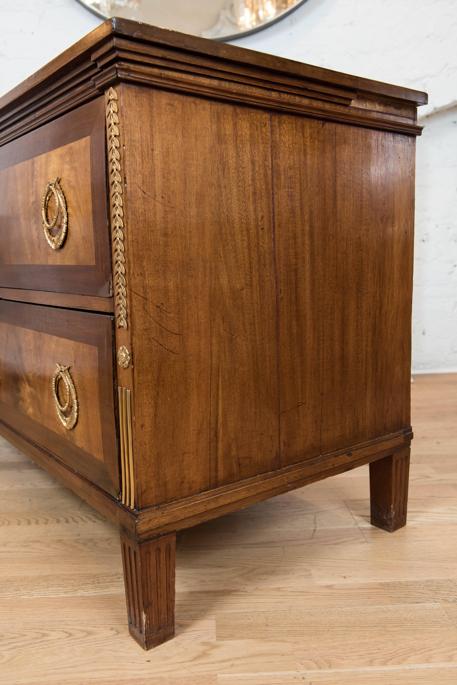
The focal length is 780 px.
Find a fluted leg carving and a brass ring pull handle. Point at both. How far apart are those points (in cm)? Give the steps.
Fluted leg carving: pixel (149, 588), depth ≈ 111.0 cm
Brass ring pull handle: pixel (58, 205), depth ≈ 118.8 cm
Gap across the image ≈ 57.7 cm
Depth gap = 118.8 − 111.0 = 7.8 cm
Total distance = √(gap across the image² + depth gap²) = √(57.7² + 7.8²) = 58.2 cm
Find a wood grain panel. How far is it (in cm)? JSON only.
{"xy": [200, 290], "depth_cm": 111.6}
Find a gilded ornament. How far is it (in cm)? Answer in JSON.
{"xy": [116, 209], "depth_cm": 104.3}
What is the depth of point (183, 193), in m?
1.083
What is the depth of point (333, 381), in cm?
130.1
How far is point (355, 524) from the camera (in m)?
1.485
